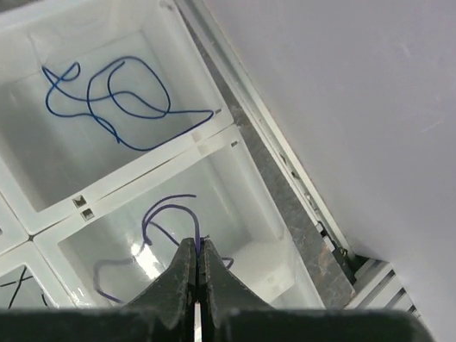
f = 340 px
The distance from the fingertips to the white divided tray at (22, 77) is 211 millimeters.
